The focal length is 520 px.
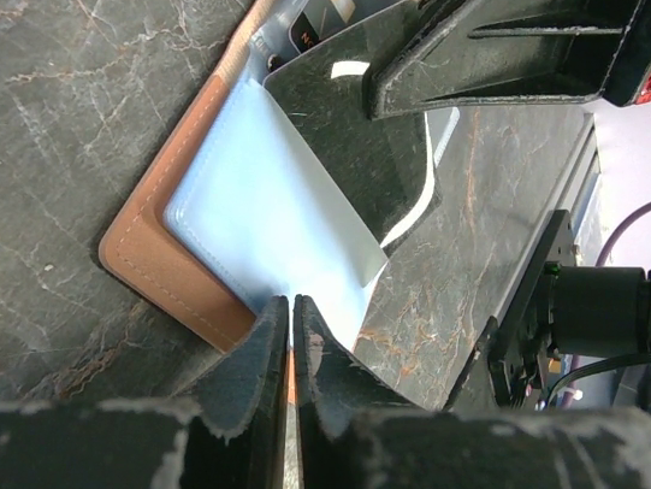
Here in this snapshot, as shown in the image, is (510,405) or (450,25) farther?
(510,405)

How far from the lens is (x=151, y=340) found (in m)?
0.125

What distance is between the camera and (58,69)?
0.107m

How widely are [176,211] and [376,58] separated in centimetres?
8.1

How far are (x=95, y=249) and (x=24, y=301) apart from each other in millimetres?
19

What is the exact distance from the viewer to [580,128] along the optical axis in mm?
541

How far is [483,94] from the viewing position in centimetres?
17.6

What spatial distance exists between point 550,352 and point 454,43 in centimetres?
26.8

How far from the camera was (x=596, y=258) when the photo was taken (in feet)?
1.866

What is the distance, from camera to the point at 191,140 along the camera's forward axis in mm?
133

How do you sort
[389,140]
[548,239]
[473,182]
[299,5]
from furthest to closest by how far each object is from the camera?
[548,239] → [473,182] → [389,140] → [299,5]

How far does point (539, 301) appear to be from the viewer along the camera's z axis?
14.09 inches

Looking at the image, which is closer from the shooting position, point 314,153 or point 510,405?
point 314,153

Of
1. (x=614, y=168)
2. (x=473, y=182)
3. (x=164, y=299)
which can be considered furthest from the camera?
(x=614, y=168)

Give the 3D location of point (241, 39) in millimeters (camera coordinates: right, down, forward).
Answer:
(-24, -58, 146)

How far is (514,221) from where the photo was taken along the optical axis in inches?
14.07

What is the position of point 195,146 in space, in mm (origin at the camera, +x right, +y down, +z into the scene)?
(-34, -26, 133)

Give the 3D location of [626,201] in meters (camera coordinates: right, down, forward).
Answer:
(0.354, -0.051, 0.632)

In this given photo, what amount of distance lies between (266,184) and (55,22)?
0.066 meters

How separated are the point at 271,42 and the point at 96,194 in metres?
0.069

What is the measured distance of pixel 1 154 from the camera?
0.320 ft

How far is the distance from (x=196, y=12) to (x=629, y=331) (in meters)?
0.318
